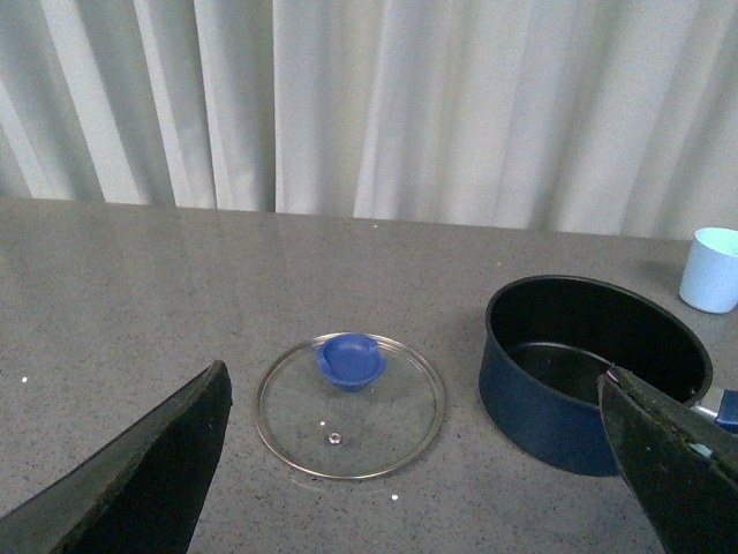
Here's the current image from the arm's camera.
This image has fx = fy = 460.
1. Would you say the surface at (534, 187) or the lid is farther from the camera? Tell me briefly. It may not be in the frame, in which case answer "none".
The surface at (534, 187) is more distant.
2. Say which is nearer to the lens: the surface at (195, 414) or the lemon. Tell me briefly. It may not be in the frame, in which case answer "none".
none
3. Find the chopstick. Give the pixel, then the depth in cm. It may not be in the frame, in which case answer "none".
none
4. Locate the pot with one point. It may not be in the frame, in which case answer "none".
(589, 369)
